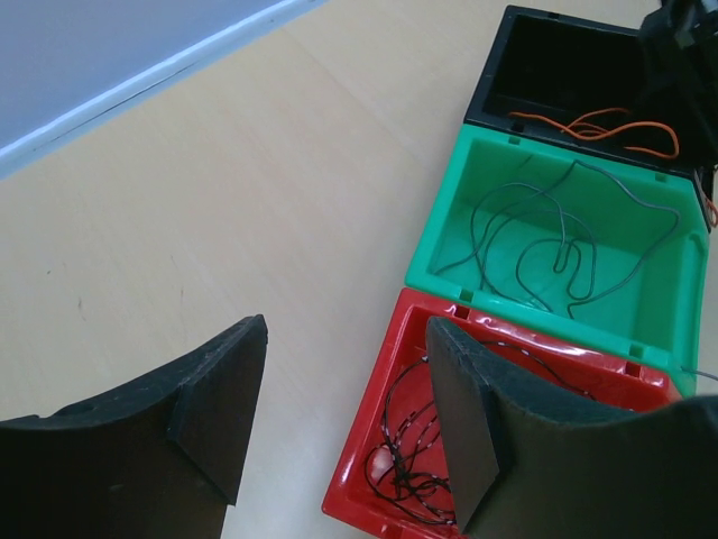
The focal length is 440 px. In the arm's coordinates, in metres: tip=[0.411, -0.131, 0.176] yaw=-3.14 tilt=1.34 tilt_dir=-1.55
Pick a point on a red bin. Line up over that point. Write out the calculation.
Red bin: pixel (366, 432)
Going straight down, the gripper lands at: (364, 378)
Offset right in the picture ≈ 0.001 m
Offset up in the picture ≈ -0.026 m
Picture right, in the arm's axes = (cos(yaw), sin(yaw)) = (cos(-3.14), sin(-3.14)) = (-1.000, -0.002)
Picture up, in the arm's axes = (-sin(yaw), cos(yaw)) = (0.002, -1.000)
Move = offset right * picture right + offset up * picture up = 0.001 * (-1.000, -0.002) + (-0.026) * (0.002, -1.000) = (-0.001, 0.026) m
Goal = tip + move = (0.411, -0.131) + (-0.001, 0.026) = (0.410, -0.105) m
Length of the move = sqrt((-0.001)^2 + 0.026^2) = 0.026 m
Lined up before the move (within 0.02 m)? 0.026 >= 0.02, so no
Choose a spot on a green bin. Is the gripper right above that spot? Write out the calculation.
Green bin: pixel (445, 209)
Going straight down, the gripper lands at: (364, 378)
Offset right in the picture ≈ 0.050 m
Offset up in the picture ≈ 0.099 m
Picture right, in the arm's axes = (cos(yaw), sin(yaw)) = (cos(-3.14), sin(-3.14)) = (-1.000, -0.002)
Picture up, in the arm's axes = (-sin(yaw), cos(yaw)) = (0.002, -1.000)
Move = offset right * picture right + offset up * picture up = 0.050 * (-1.000, -0.002) + 0.099 * (0.002, -1.000) = (-0.050, -0.099) m
Goal = tip + move = (0.411, -0.131) + (-0.050, -0.099) = (0.361, -0.230) m
Length of the move = sqrt((-0.050)^2 + (-0.099)^2) = 0.111 m
Lined up (within 0.02 m)? 0.111 >= 0.02, so no
